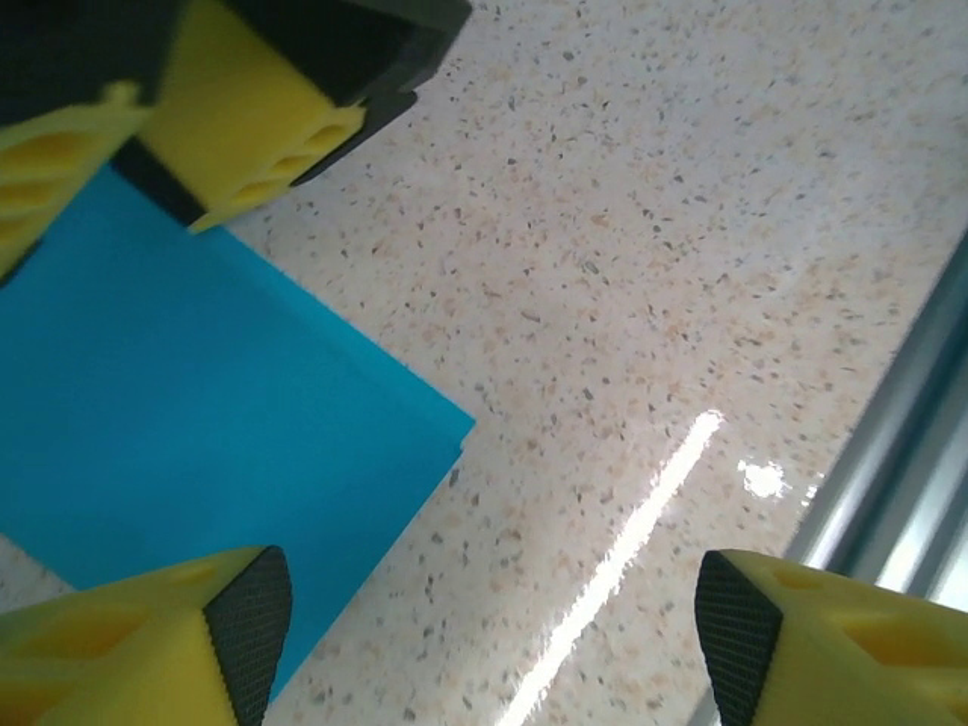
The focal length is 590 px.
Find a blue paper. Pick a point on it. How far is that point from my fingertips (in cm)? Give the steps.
Where the fingertips would meet: at (491, 578), depth ≈ 9.3 cm
Blue paper: at (192, 409), depth ≈ 16.5 cm
Forward = object depth − fingertip depth = 16.5 − 9.3 = 7.2 cm
Right of the fingertips ≈ -8.3 cm
Down from the fingertips ≈ -2.1 cm
Straight-line distance = √(forward² + right² + down²) = √(7.2² + (-8.3)² + (-2.1)²) = 11.2 cm
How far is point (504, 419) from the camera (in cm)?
17.8
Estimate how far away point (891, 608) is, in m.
0.069
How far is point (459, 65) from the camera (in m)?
0.197
